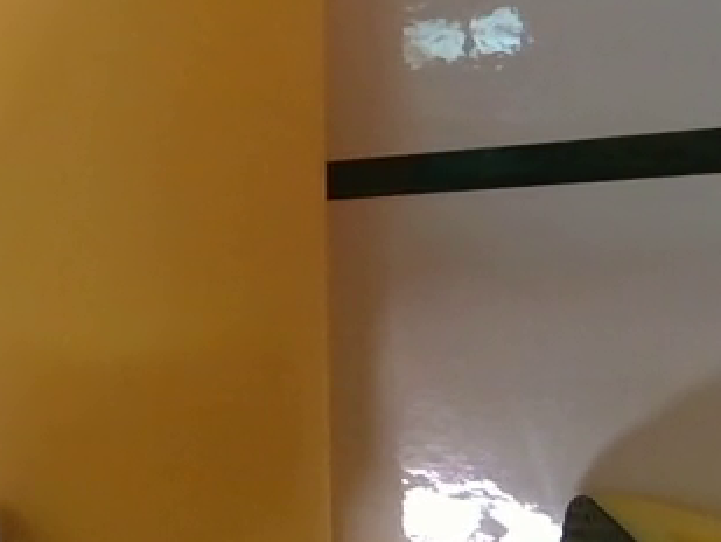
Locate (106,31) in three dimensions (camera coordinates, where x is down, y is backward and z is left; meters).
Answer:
(-0.023, -0.087, 0.025)

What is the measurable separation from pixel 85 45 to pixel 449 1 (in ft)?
0.117

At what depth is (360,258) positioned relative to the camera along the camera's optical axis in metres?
0.096

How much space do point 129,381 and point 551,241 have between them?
4.6 centimetres

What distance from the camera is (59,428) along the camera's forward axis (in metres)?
0.102

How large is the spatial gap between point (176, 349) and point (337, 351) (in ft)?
0.056

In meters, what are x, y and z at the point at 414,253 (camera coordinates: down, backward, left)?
(-0.002, -0.094, -0.005)

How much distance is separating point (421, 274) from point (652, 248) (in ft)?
0.071

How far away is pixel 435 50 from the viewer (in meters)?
0.087

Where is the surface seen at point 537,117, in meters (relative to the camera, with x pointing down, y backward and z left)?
(-0.014, -0.086, -0.016)

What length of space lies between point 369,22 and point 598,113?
23 millimetres

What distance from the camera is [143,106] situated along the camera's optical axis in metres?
0.089

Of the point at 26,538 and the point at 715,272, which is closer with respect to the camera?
the point at 715,272

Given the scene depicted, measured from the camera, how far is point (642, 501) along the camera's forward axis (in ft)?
0.300

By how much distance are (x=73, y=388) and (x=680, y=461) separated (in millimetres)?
63

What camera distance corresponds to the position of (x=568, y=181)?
0.287ft

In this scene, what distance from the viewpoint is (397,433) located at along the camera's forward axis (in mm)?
101

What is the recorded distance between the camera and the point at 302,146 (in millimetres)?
90

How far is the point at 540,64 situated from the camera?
8.5cm
